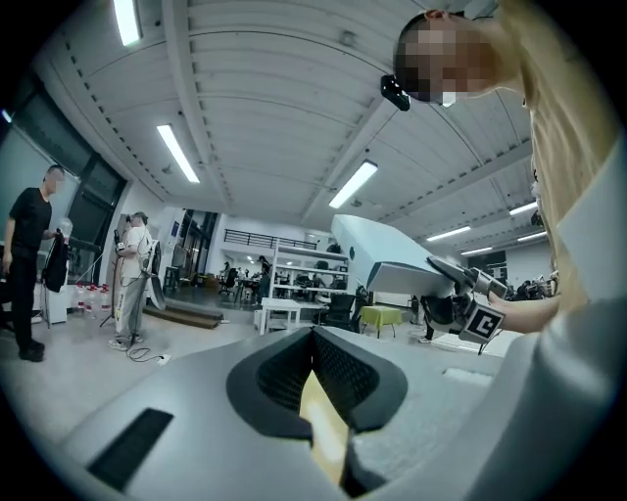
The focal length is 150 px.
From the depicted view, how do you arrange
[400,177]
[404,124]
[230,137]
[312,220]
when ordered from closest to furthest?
[404,124]
[230,137]
[400,177]
[312,220]

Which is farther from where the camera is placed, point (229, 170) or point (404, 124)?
point (229, 170)

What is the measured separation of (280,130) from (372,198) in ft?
7.352

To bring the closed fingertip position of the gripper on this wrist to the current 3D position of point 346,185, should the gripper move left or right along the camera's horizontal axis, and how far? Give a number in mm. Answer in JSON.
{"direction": "right", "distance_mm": 479}

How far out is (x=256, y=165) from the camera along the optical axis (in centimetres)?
232.2

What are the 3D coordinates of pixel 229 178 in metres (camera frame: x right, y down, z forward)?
(-1.768, -1.511, 2.646)

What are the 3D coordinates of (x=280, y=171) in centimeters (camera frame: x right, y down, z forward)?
(-62.4, -145.0, 246.9)

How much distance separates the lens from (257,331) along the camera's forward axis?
112.49 inches

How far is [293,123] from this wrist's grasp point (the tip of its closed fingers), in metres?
2.240

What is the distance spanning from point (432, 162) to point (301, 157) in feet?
6.891

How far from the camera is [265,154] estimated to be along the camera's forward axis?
207.0 cm

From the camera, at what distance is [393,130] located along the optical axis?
4.760 feet

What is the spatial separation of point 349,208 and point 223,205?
3295 mm

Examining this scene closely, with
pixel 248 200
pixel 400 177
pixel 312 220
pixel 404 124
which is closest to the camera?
pixel 404 124

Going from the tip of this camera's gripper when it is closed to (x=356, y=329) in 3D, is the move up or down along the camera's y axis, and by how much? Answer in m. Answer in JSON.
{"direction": "down", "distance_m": 1.165}

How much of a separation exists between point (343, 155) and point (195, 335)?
3.773 metres

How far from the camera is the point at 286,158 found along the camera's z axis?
84.69 inches

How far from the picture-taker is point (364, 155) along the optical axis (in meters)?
1.945

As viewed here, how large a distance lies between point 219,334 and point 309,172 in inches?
135.46

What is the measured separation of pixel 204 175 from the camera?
8.127 ft

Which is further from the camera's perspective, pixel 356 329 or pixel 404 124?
pixel 356 329

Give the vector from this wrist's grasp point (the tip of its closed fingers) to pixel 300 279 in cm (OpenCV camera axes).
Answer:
(-36.1, 62.4, 338.2)

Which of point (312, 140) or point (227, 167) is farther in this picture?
point (227, 167)

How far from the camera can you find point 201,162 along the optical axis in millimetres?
2082

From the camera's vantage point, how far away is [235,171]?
2.451 m

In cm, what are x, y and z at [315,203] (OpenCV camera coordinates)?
(2.0, -104.1, 310.1)

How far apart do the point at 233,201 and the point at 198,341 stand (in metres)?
3.317
